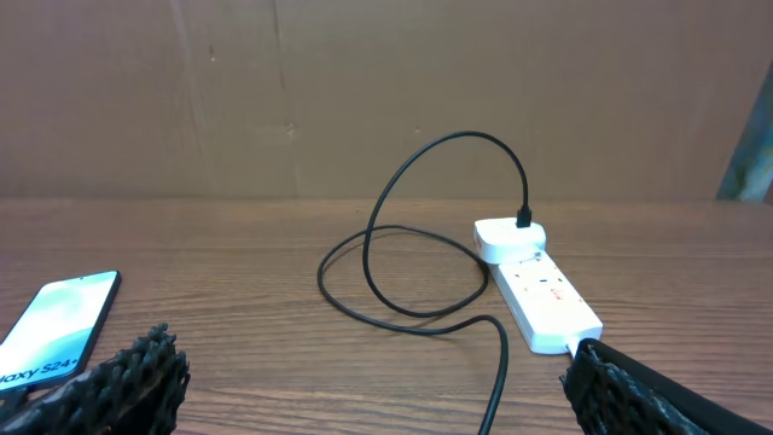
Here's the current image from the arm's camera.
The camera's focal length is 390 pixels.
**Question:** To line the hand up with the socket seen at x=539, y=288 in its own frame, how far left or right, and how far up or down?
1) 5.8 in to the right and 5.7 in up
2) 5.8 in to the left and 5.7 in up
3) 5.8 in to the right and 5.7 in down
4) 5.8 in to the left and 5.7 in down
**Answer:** 3

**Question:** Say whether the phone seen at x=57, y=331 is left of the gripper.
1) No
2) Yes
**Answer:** 2

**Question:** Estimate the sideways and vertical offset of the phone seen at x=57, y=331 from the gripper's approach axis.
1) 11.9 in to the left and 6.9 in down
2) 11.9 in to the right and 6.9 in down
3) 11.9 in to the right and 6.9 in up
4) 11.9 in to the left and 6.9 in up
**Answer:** 1

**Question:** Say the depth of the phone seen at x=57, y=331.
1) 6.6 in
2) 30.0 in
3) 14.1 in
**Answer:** 3

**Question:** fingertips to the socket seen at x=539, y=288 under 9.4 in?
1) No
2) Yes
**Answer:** 1

